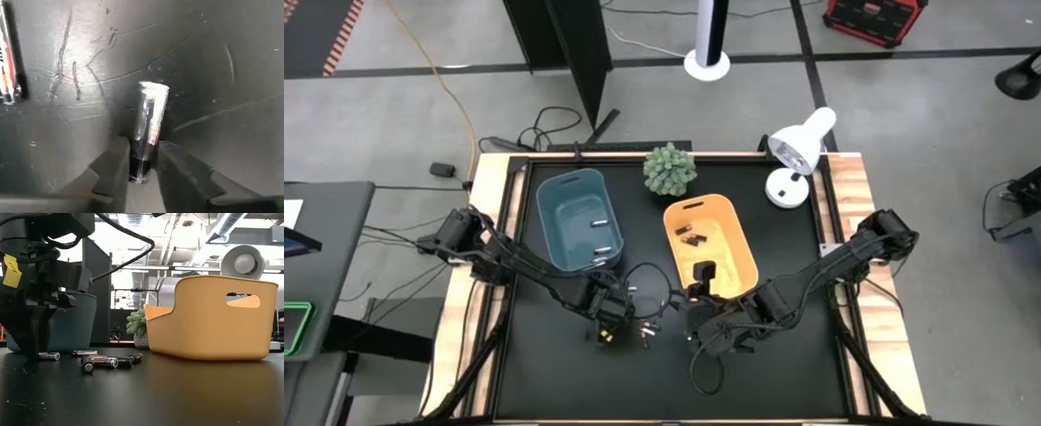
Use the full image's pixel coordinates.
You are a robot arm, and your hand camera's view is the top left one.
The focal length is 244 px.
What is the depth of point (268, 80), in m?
0.089
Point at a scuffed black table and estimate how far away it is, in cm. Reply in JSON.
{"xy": [254, 61], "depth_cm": 8.8}
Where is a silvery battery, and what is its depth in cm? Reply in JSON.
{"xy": [148, 124], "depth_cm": 9.4}
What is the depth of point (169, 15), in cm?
8.6
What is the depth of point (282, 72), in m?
0.088
